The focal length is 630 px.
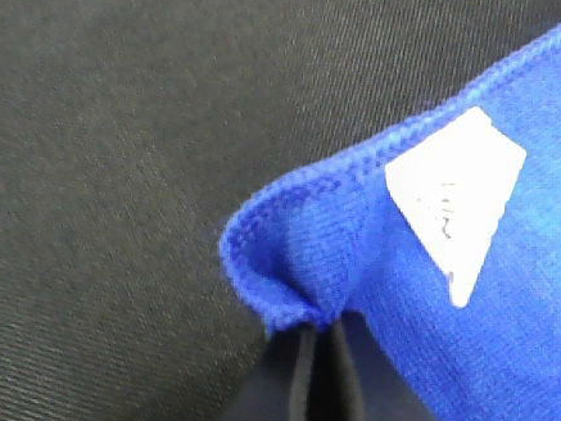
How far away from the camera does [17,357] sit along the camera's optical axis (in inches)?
8.63

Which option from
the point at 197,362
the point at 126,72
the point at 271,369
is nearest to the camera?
the point at 271,369

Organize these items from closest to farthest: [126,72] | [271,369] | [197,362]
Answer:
[271,369]
[197,362]
[126,72]

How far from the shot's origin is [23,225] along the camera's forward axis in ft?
0.797

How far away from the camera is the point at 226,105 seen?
252 millimetres

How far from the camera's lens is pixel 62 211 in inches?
9.57

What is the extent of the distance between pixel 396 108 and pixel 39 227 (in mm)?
140

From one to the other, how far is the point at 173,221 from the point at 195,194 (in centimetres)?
1.3

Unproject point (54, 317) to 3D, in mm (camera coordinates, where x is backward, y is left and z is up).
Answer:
(-223, 76, -36)

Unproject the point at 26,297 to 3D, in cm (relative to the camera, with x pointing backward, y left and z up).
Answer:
(-22.9, 8.8, -3.0)

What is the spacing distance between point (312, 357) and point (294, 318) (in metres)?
0.014

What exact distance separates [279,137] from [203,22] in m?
0.071

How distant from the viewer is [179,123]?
0.252m

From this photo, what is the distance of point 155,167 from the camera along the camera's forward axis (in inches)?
9.65

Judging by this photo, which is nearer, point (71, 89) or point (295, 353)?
point (295, 353)

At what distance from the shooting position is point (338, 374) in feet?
0.315

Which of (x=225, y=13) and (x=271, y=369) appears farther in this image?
(x=225, y=13)

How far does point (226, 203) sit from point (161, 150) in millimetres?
37

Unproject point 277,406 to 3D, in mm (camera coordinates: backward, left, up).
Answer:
(-85, 0, -26)

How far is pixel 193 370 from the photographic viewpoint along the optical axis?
0.206m

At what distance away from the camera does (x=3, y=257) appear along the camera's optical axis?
0.782ft

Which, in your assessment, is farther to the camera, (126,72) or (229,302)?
(126,72)
